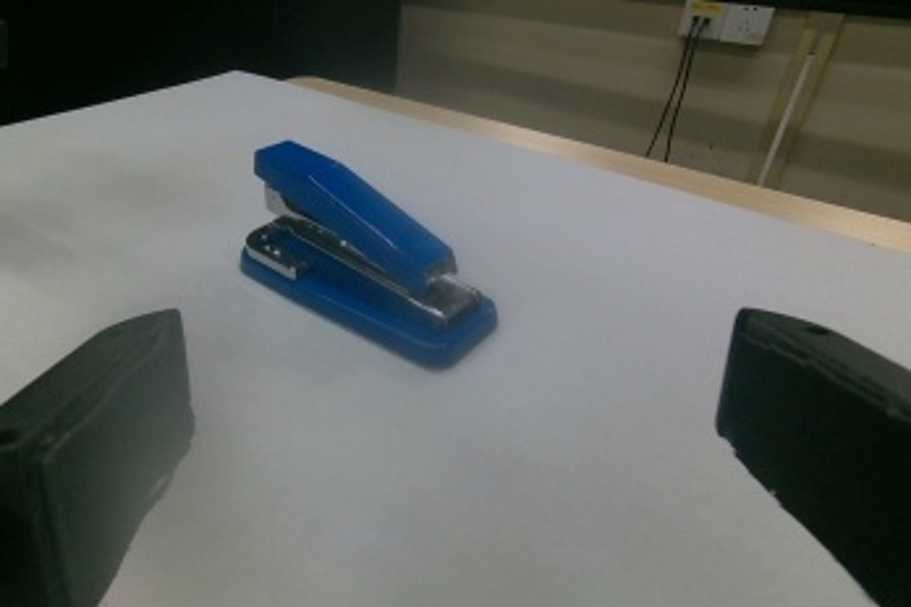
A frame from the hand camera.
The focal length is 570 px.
is the blue stapler @ x=344, y=252 over 13cm wide
no
